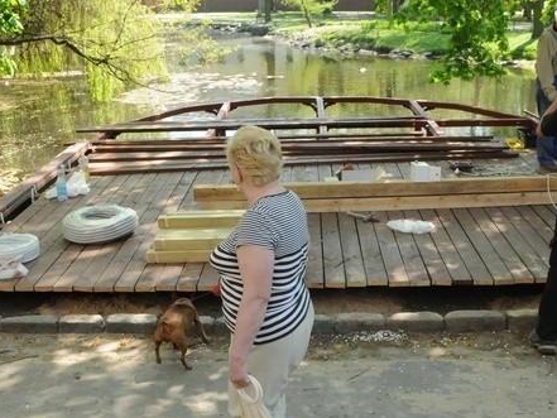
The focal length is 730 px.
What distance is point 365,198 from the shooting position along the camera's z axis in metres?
7.13

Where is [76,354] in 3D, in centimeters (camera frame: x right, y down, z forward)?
(-140, 101, 513)

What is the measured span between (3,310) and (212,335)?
1.84m

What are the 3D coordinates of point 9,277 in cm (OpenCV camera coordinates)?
(-214, 54, 586)

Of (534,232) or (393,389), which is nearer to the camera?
(393,389)

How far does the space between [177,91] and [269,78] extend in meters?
5.66

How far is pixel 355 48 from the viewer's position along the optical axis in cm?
3893

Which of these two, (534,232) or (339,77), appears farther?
(339,77)

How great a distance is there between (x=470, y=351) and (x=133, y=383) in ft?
7.42

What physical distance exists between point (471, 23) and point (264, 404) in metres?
9.02

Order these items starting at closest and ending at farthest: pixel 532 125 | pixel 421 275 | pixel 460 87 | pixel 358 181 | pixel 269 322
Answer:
pixel 269 322, pixel 421 275, pixel 358 181, pixel 532 125, pixel 460 87

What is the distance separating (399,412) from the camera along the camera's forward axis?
168 inches

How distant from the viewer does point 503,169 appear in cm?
832

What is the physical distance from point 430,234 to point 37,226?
12.3ft

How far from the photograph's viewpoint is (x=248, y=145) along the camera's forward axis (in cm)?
289

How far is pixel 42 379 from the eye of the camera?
4804 mm

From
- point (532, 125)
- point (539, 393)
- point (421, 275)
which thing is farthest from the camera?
point (532, 125)

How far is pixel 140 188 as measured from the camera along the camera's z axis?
8.25m

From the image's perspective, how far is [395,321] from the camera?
529 cm

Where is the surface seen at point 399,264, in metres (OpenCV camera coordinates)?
(0.99, 0.45, 5.91)

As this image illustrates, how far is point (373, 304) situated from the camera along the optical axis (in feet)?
18.9

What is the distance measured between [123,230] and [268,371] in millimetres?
3813

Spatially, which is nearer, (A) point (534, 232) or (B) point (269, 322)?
(B) point (269, 322)
